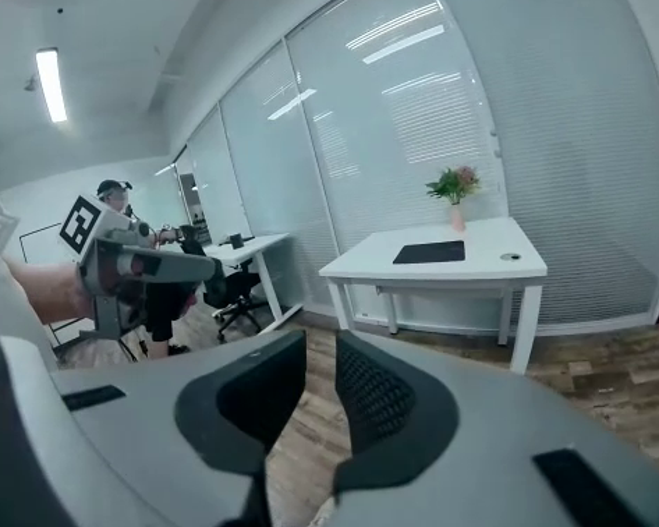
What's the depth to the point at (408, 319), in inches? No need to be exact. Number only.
61
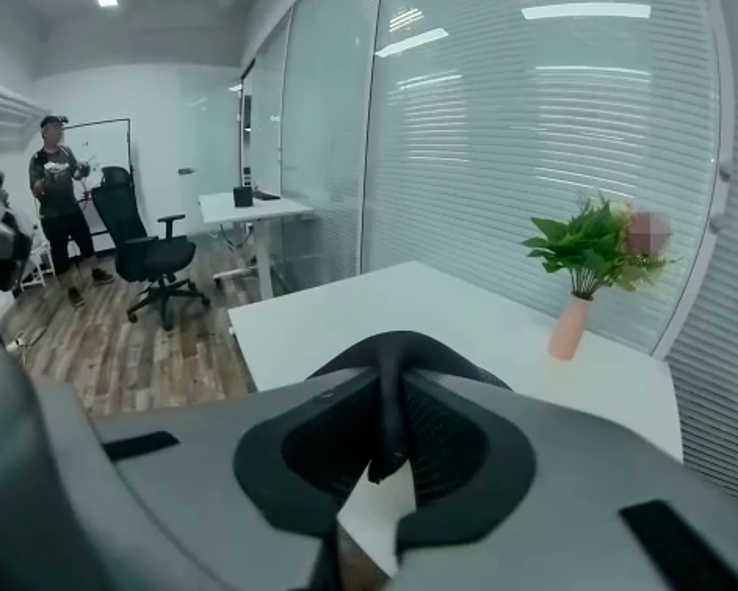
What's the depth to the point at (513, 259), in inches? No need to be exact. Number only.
23
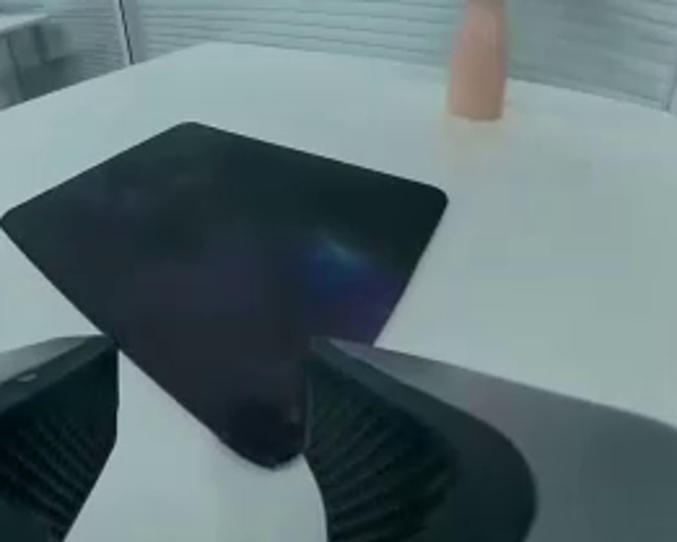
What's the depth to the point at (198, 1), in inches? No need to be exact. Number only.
25
